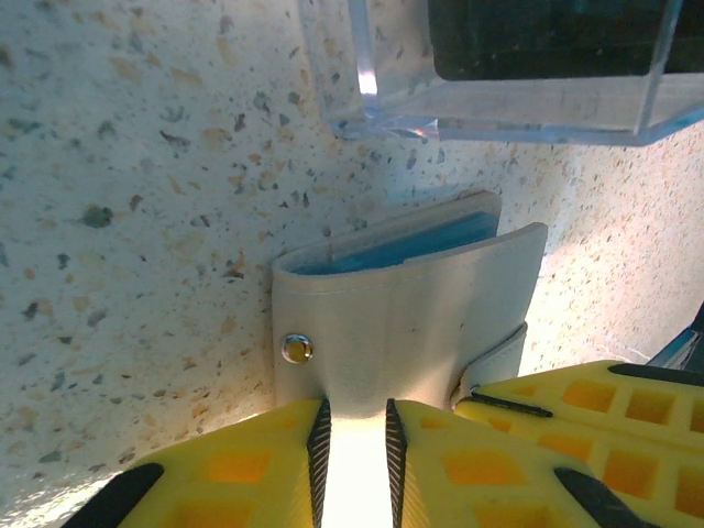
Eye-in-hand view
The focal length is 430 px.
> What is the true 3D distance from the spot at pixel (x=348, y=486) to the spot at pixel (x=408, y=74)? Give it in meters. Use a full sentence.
In the real scene, the spot at pixel (x=348, y=486) and the spot at pixel (x=408, y=74) are separated by 0.101 meters, point to point.
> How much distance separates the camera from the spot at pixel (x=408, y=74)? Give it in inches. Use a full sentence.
From where the picture was taken, the spot at pixel (x=408, y=74) is about 3.3 inches away.
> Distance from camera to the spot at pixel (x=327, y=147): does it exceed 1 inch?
Yes.
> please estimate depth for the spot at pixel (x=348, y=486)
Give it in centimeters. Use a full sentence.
The estimated depth of the spot at pixel (x=348, y=486) from the camera is 11.2 centimeters.
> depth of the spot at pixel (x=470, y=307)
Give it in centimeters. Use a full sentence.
In camera coordinates, the spot at pixel (x=470, y=307) has a depth of 10.6 centimeters.
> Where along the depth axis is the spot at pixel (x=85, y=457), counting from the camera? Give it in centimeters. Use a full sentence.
Relative to the camera, the spot at pixel (x=85, y=457) sits at a depth of 7.4 centimeters.
